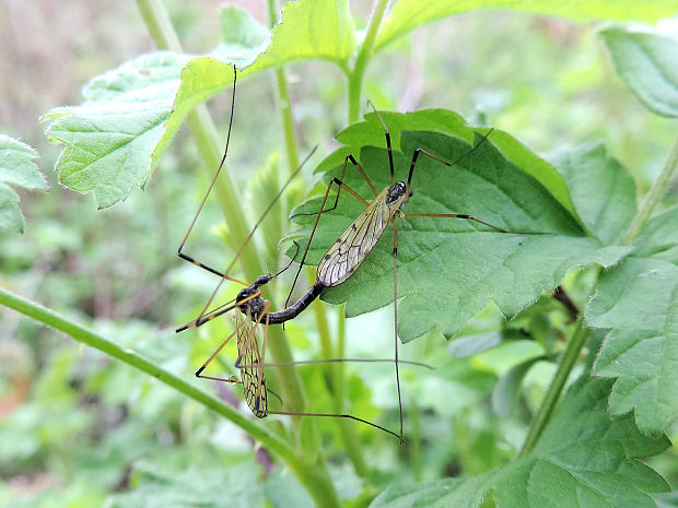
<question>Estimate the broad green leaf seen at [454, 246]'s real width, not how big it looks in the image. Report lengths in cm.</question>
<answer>2</answer>
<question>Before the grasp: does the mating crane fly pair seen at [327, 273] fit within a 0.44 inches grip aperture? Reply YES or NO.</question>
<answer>NO</answer>
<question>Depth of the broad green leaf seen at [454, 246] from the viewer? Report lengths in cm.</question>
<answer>8</answer>
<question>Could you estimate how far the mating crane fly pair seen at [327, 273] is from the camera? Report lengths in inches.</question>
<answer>3</answer>
